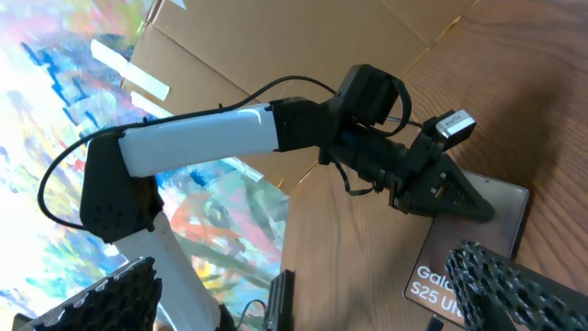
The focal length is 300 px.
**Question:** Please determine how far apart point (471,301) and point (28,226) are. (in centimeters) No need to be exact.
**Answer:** Approximately 160 cm.

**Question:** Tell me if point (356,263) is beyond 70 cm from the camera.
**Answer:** No.

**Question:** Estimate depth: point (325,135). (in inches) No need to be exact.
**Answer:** Approximately 14 in.

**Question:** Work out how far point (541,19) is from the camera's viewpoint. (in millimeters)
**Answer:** Approximately 468 mm.

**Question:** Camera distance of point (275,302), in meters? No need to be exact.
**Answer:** Approximately 0.61 m.

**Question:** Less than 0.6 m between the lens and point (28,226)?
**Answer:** No.

